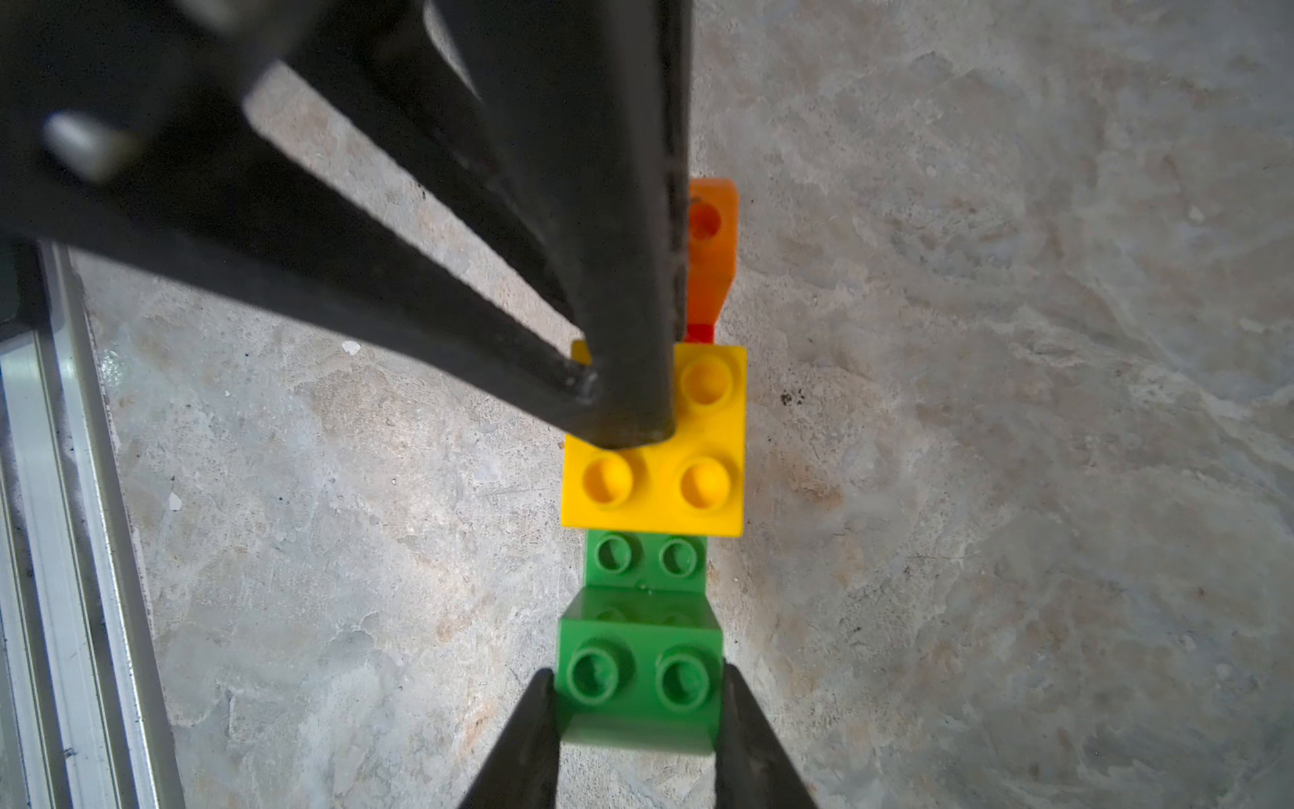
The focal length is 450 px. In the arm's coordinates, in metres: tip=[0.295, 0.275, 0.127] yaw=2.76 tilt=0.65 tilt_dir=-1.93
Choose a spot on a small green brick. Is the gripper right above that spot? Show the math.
Small green brick: at (640, 644)
Spot straight below the gripper: (630, 688)
Error right in the picture ≈ 0.002 m
Error up in the picture ≈ 0.011 m
Picture right, in the arm's axes = (cos(yaw), sin(yaw)) = (cos(2.76), sin(2.76)) = (-0.928, 0.372)
Picture up, in the arm's axes = (-sin(yaw), cos(yaw)) = (-0.372, -0.928)
Move = error right × picture right + error up × picture up = 0.002 × (-0.928, 0.372) + 0.011 × (-0.372, -0.928) = (-0.006, -0.009) m
Target = tip + move = (0.295, 0.275) + (-0.006, -0.009) = (0.289, 0.266) m
Distance to move = √((-0.006)² + (-0.009)²) = 0.011 m
Lined up (within 0.02 m)? 0.011 < 0.02, so yes
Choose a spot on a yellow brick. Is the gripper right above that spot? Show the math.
Yellow brick: at (671, 487)
Spot straight below the gripper: (630, 688)
Error right in the picture ≈ 0.008 m
Error up in the picture ≈ 0.038 m
Picture right, in the arm's axes = (cos(yaw), sin(yaw)) = (cos(2.76), sin(2.76)) = (-0.928, 0.372)
Picture up, in the arm's axes = (-sin(yaw), cos(yaw)) = (-0.372, -0.928)
Move = error right × picture right + error up × picture up = 0.008 × (-0.928, 0.372) + 0.038 × (-0.372, -0.928) = (-0.022, -0.032) m
Target = tip + move = (0.295, 0.275) + (-0.022, -0.032) = (0.273, 0.243) m
Distance to move = √((-0.022)² + (-0.032)²) = 0.039 m
Lined up (within 0.02 m)? 0.039 ≥ 0.02, so no
